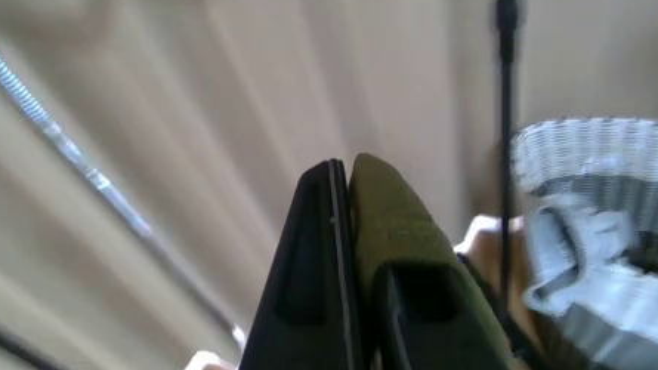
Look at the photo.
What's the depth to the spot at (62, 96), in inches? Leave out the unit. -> 25.6
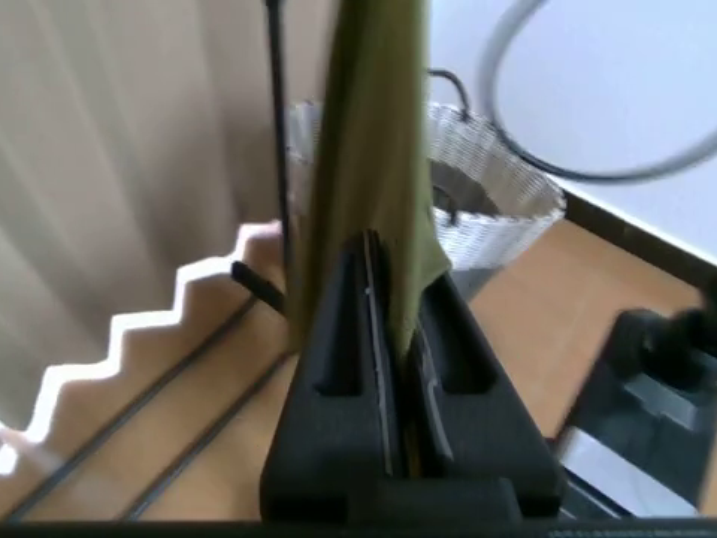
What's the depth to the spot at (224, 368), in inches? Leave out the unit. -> 43.0
